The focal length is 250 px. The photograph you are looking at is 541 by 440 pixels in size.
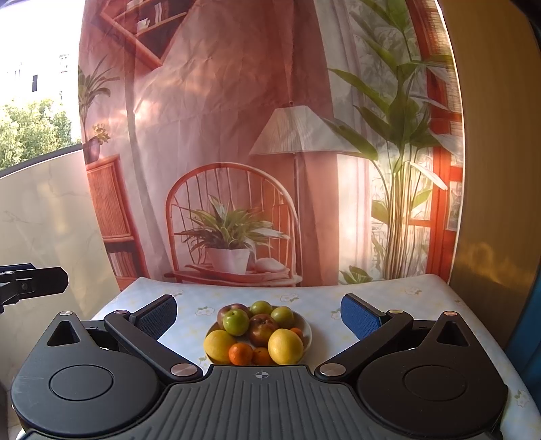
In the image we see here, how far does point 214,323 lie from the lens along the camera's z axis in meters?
0.52

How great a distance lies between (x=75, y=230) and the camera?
0.90m

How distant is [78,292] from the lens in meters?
0.94

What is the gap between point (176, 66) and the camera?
0.57 m

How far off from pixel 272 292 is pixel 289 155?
344 millimetres

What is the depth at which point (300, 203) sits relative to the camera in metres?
0.66

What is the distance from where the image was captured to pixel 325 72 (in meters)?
0.51

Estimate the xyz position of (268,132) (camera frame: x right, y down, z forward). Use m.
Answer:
(0.023, -0.261, 0.599)

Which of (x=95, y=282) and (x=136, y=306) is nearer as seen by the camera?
(x=136, y=306)

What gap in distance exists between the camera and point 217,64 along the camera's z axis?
0.55m

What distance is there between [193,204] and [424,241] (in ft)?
2.24

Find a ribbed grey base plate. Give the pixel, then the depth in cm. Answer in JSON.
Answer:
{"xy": [260, 403], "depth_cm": 4.6}

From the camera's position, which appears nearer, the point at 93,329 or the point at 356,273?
the point at 93,329

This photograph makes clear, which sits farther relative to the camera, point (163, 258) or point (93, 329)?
point (163, 258)

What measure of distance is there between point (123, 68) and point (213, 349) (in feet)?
2.72

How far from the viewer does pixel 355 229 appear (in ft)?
2.16

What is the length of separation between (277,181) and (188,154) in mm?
258

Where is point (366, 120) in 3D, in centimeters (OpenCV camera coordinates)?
(26.8, -29.1, 54.4)
